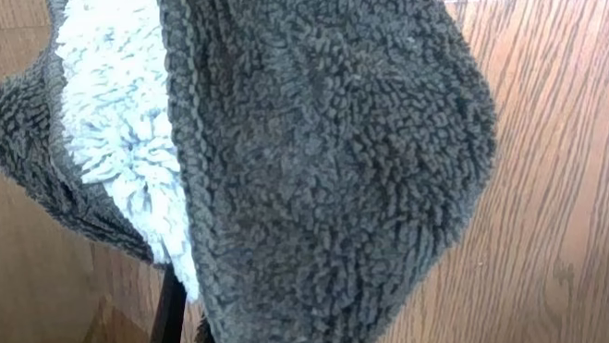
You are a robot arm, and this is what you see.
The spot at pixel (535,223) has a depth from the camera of 51.8 cm.
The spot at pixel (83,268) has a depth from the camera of 47.2 cm.
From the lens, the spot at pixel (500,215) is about 51.1 cm away.
